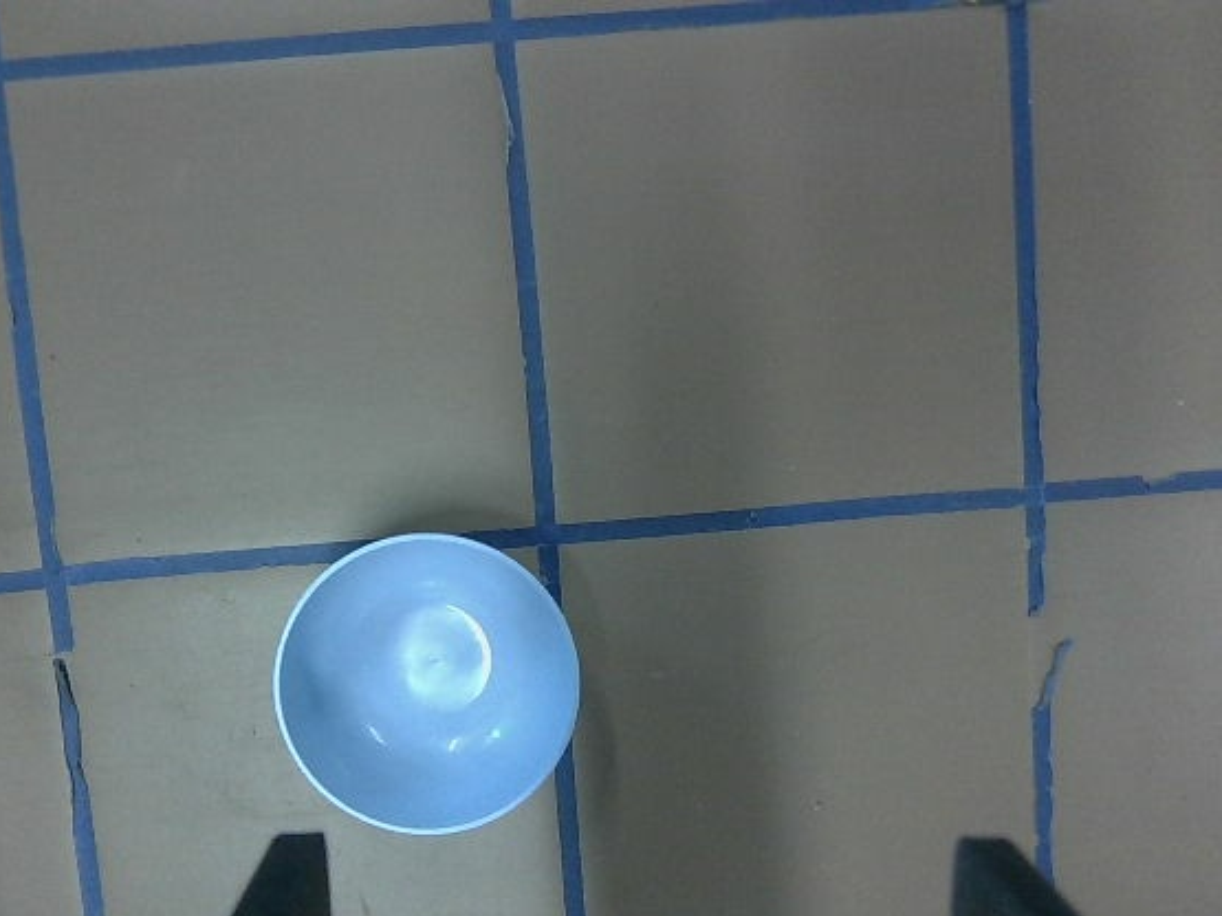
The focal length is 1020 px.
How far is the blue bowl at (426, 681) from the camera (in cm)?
45.4
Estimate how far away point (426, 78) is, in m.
0.479
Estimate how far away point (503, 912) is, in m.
0.518
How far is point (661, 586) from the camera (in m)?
0.506
